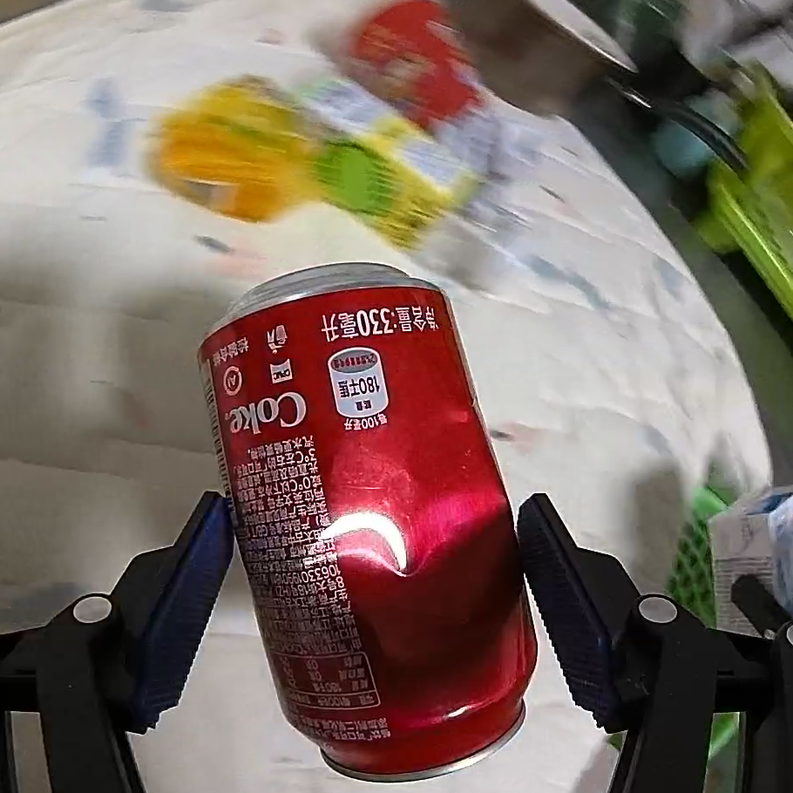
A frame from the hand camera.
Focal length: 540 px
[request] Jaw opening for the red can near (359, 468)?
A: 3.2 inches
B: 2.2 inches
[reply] B
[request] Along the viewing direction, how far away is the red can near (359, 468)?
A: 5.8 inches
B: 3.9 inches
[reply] B
